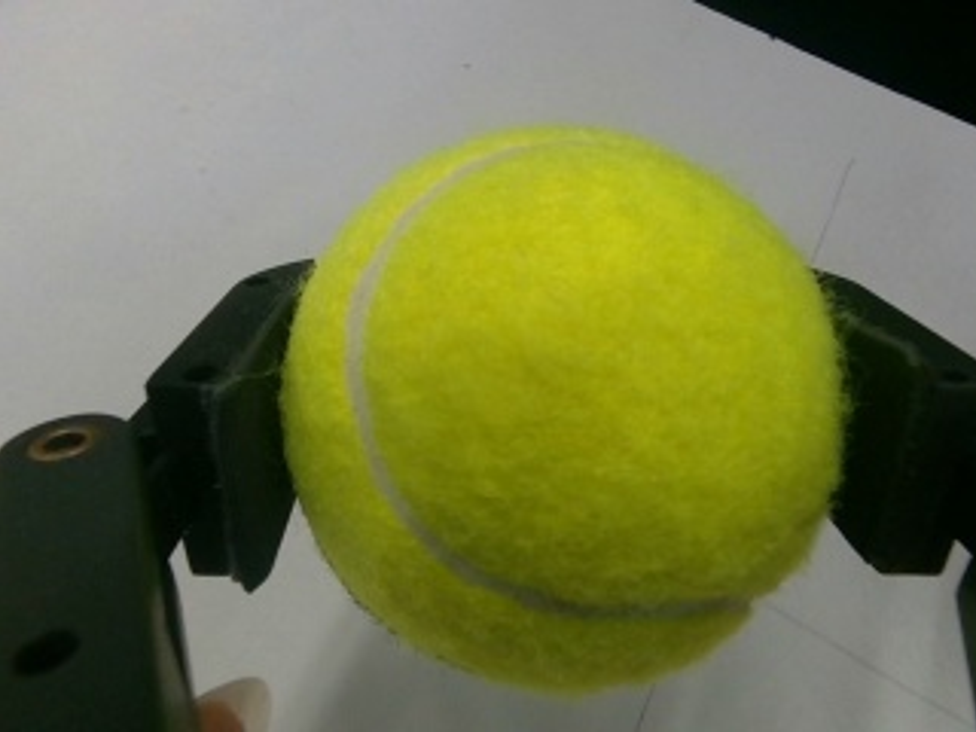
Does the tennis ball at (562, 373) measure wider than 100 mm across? no
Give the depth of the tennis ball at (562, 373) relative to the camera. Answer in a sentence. The scene depth at the tennis ball at (562, 373) is 49 mm.
